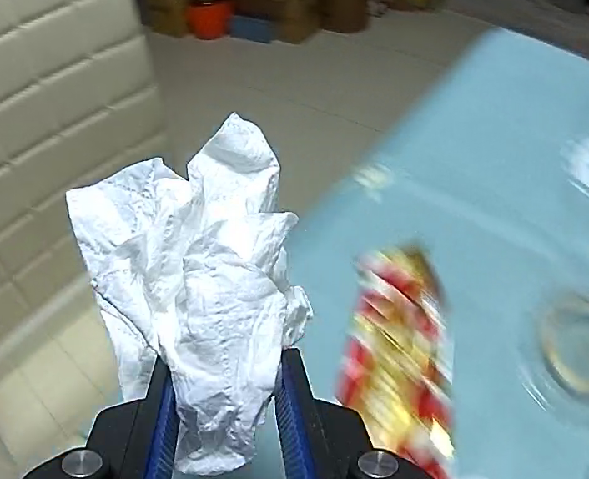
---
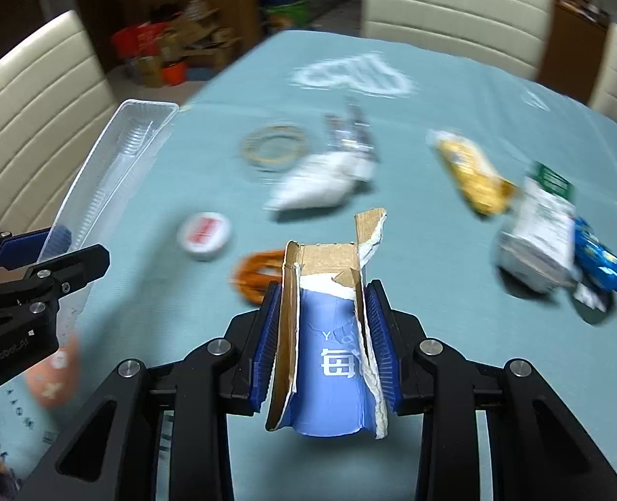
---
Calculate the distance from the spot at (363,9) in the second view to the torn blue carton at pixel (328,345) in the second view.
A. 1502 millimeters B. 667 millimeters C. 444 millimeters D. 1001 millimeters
B
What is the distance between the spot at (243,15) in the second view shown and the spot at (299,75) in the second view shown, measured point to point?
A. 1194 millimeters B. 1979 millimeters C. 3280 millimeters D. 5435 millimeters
B
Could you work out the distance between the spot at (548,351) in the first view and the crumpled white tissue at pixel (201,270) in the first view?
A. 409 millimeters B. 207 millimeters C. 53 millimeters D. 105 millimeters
B
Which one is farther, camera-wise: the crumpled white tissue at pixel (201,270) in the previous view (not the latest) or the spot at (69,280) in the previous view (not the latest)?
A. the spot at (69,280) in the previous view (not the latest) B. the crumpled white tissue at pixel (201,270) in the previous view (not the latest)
A
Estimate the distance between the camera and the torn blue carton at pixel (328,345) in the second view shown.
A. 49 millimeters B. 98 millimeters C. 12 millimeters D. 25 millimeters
B
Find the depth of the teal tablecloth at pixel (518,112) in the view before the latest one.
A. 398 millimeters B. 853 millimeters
A
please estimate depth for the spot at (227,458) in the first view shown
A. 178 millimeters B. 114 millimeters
B
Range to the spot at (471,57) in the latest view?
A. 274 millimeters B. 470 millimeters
B
